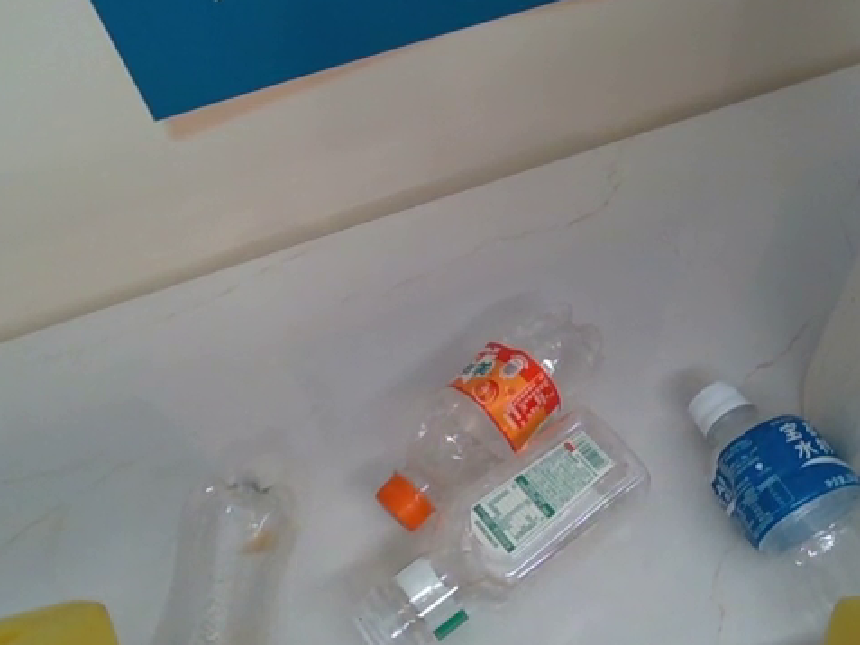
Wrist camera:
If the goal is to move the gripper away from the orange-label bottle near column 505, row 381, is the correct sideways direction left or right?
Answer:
Left.
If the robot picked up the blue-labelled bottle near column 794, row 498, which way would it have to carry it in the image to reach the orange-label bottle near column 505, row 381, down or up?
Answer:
Up.
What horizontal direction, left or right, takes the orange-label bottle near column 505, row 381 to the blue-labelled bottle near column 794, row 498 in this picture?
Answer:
Right.
